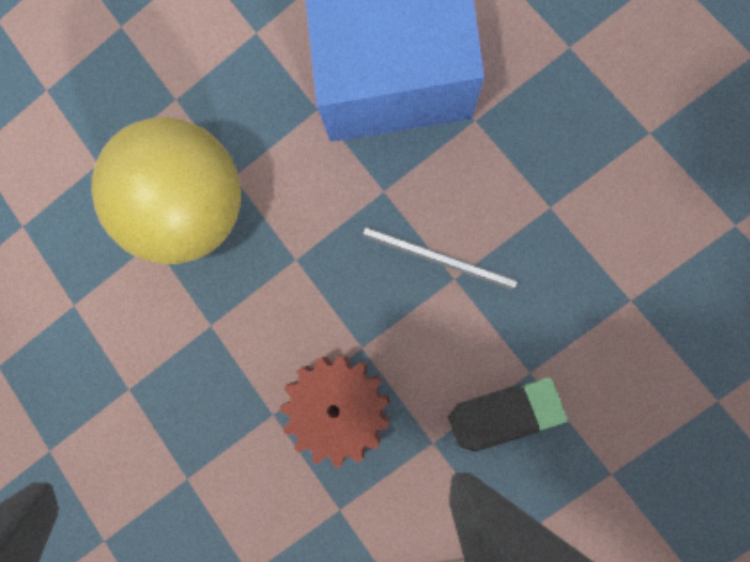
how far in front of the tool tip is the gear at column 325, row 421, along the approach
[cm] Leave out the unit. 12.4
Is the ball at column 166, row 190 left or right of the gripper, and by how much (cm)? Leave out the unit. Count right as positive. -4.5
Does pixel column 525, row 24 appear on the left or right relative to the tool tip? right
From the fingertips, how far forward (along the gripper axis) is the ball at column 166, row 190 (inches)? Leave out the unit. 5.7
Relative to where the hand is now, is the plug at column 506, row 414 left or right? right
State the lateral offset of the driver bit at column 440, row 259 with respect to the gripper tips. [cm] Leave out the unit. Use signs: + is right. +7.5
